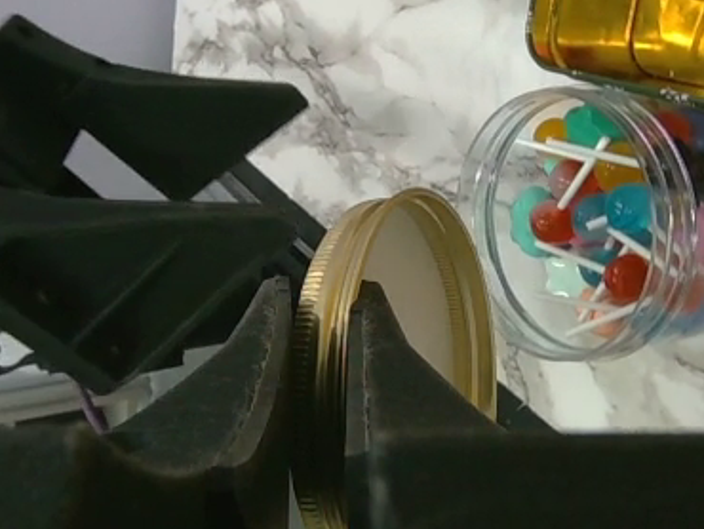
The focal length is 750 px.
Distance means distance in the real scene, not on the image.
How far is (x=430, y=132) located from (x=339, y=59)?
9.9 cm

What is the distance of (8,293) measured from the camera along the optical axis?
22.7 cm

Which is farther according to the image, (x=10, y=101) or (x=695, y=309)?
(x=10, y=101)

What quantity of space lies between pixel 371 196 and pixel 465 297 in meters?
0.25

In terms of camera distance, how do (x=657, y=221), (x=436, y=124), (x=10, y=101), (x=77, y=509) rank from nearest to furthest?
(x=77, y=509) < (x=657, y=221) < (x=10, y=101) < (x=436, y=124)

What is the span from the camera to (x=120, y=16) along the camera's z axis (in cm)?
69.2

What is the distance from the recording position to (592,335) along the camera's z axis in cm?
22.4

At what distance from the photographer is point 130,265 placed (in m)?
0.24

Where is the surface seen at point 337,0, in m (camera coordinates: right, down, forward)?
(-0.008, -0.155, 0.429)

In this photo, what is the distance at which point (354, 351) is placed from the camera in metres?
0.11

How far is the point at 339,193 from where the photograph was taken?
0.45 metres

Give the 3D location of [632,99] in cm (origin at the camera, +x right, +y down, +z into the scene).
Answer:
(8.0, -4.7, 20.7)

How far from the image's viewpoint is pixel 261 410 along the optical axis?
8.6 cm

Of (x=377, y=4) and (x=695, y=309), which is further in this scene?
(x=377, y=4)

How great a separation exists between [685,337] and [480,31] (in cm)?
15.8

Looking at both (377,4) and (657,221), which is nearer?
(657,221)

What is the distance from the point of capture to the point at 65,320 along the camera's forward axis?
0.785 ft

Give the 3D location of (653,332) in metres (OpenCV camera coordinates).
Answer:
(0.085, 0.019, 0.210)

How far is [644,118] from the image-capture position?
20.0cm

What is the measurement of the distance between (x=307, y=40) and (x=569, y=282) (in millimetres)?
283

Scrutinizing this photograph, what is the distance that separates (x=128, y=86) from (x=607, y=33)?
17.8cm

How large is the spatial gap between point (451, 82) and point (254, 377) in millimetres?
279

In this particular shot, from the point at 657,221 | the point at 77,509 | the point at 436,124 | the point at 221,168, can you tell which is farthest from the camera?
the point at 436,124
